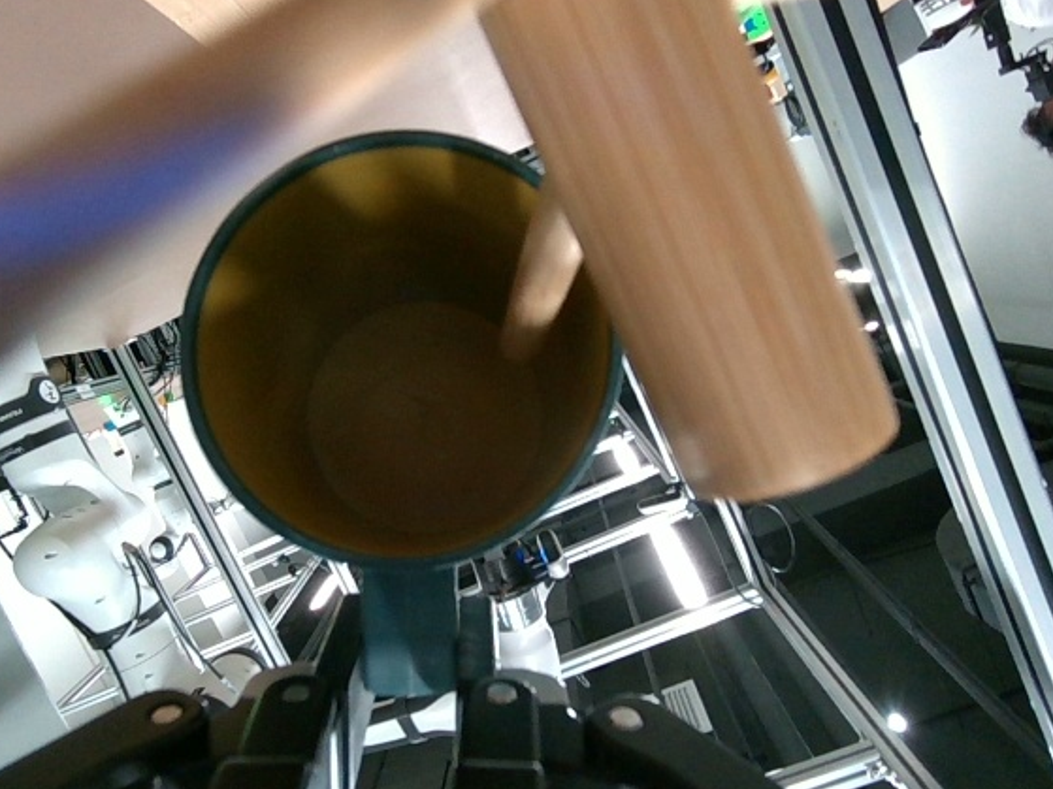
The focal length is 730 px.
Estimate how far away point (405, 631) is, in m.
0.135
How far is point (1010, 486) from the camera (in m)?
0.469
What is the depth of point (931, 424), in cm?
48.1
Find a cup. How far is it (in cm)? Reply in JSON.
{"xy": [362, 411], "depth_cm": 16.8}
